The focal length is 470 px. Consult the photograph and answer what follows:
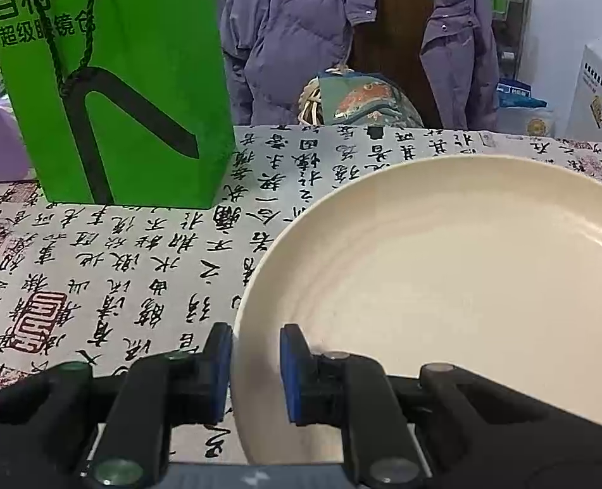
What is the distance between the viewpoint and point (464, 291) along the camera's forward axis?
194 millimetres

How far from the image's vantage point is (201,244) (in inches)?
14.11

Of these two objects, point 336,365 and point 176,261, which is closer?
point 336,365

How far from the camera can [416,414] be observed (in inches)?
3.69

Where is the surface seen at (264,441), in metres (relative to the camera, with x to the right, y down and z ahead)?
(-0.010, 0.062, 0.139)

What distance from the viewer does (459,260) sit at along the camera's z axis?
0.662 ft

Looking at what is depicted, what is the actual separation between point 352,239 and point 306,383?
0.356 ft

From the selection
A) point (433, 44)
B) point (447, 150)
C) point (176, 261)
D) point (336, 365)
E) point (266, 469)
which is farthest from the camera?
point (433, 44)

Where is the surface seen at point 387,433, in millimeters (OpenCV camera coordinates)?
(15, 31, 73)

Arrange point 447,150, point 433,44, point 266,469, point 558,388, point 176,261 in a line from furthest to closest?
1. point 433,44
2. point 447,150
3. point 176,261
4. point 558,388
5. point 266,469

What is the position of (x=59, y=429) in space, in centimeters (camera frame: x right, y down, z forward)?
(-4.0, 3.2, 6.9)

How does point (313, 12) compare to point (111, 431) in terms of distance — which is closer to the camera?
point (111, 431)

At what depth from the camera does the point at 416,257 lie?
0.203 m

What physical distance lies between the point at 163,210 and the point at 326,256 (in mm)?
236

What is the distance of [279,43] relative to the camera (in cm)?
89.9

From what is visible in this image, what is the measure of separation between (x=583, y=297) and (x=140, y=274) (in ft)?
0.953

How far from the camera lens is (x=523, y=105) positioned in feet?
4.660

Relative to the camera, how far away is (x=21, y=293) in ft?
1.068

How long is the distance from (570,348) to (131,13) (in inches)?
12.68

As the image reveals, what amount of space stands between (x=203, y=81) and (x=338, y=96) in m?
0.466

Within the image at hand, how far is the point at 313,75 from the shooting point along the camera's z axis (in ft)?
2.991

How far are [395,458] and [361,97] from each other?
2.514 feet

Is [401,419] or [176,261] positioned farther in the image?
[176,261]
